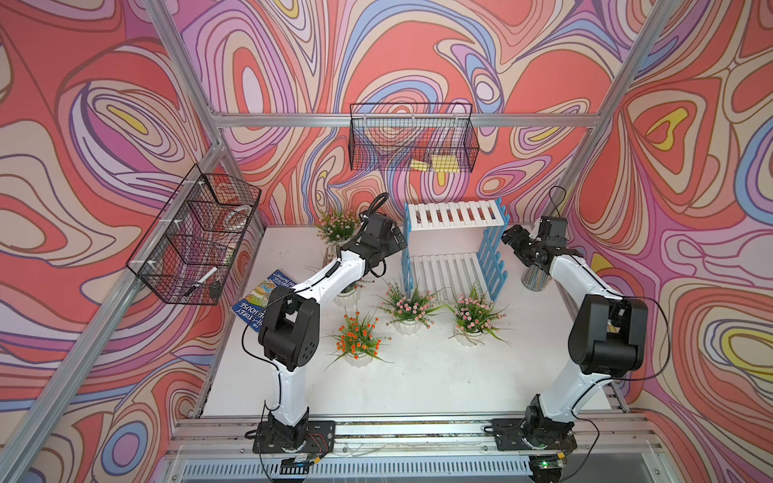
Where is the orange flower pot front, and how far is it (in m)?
(354, 343), 0.752 m
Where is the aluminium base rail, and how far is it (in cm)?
(641, 452), 73.0 cm
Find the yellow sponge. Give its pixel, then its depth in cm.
(439, 165), 85.0 cm
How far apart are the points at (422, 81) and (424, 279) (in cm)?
62.4
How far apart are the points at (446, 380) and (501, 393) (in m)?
0.155
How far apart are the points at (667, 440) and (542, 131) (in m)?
0.916
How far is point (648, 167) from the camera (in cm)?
75.6
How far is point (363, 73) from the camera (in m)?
0.844
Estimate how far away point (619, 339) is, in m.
0.506
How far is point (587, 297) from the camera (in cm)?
50.8
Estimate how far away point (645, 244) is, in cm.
77.1
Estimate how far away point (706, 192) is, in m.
0.624
